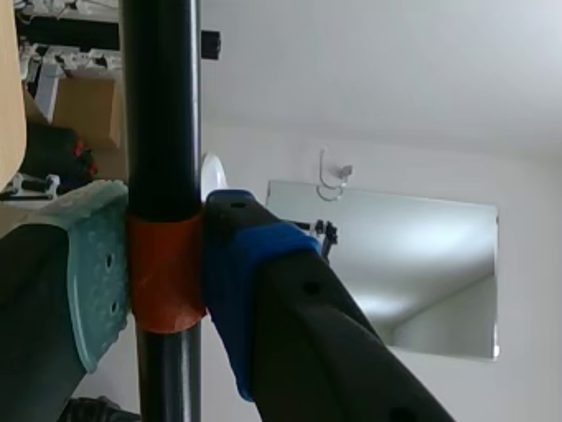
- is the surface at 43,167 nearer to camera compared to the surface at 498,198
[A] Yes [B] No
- [A] Yes
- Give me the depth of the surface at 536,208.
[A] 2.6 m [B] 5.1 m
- [A] 2.6 m
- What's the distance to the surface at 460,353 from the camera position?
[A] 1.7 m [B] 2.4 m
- [B] 2.4 m
